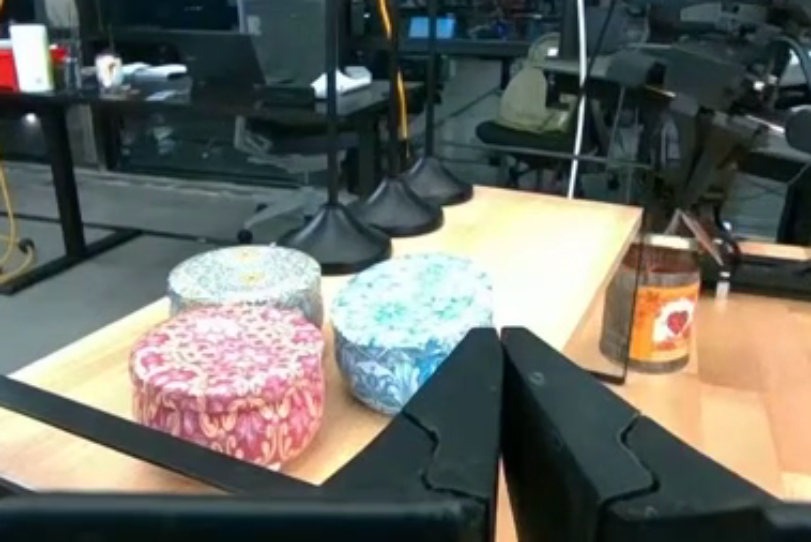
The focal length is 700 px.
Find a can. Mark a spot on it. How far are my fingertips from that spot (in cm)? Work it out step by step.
Where the fingertips would meet: at (494, 358), depth ≈ 11.0 cm
Can: at (653, 285), depth ≈ 55.9 cm
Forward = object depth - fingertip depth = 55.9 - 11.0 = 44.9 cm
Right of the fingertips ≈ 17.0 cm
Down from the fingertips ≈ 2.1 cm
Total distance = sqrt(forward^2 + right^2 + down^2) = sqrt(44.9^2 + 17.0^2 + 2.1^2) = 48.1 cm
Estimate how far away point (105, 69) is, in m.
2.339
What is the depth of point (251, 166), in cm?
371.1
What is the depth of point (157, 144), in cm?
376.2
